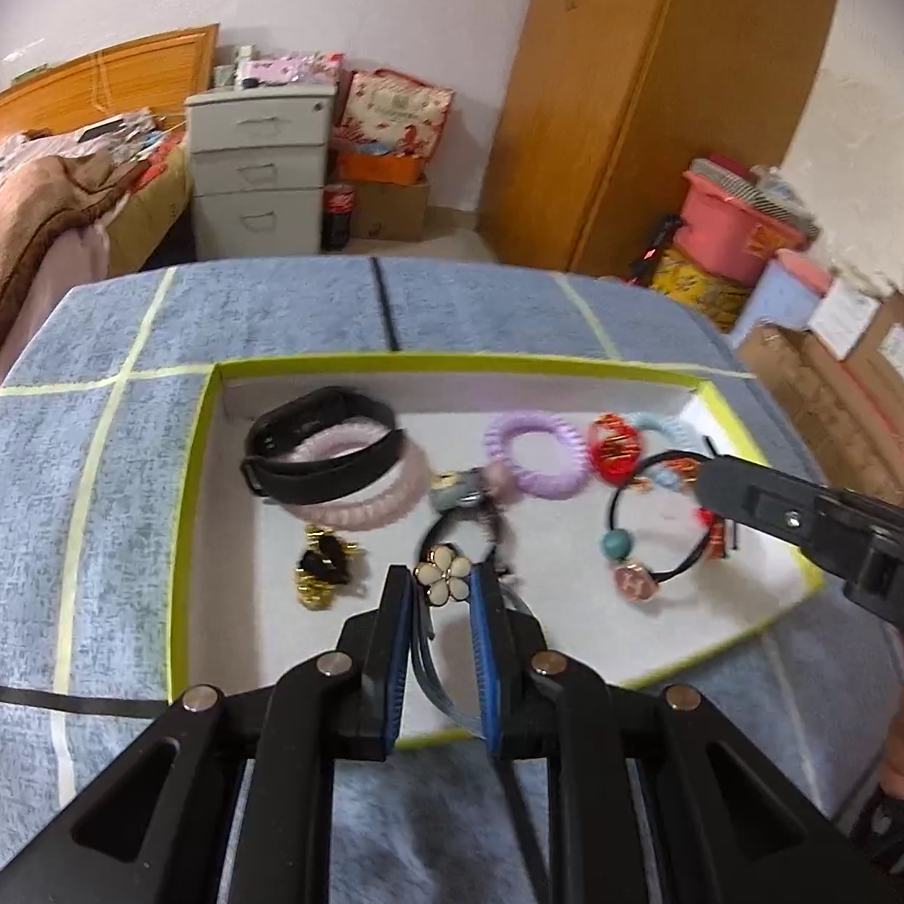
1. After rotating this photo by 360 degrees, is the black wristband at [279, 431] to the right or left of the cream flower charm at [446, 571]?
left
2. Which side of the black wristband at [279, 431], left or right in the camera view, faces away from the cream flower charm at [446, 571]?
left
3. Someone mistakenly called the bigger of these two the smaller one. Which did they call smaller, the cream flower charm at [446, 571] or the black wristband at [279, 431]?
the black wristband
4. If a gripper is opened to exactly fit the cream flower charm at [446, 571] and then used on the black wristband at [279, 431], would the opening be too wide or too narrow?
too narrow
